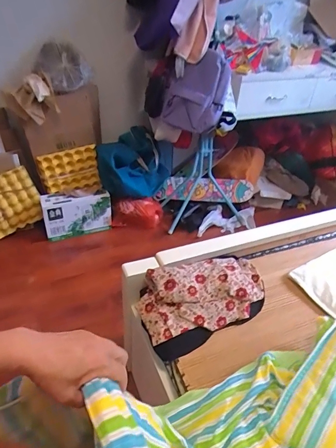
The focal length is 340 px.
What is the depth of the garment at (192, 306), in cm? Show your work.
Endpoints: (136, 311), (262, 280)
True size ≈ 33.0 cm
Size in pixels = sqrt((262 - 136)^2 + (311 - 280)^2) = 130 px
Distance from the camera = focal length * true size / size in pixels = 340 * 33.0 / 130 = 86.3 cm
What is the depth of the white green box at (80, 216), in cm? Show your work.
Endpoints: (43, 218), (111, 212)
True size ≈ 34.7 cm
Size in pixels = sqrt((111 - 43)^2 + (218 - 212)^2) = 68 px
Distance from the camera = focal length * true size / size in pixels = 340 * 34.7 / 68 = 173.5 cm
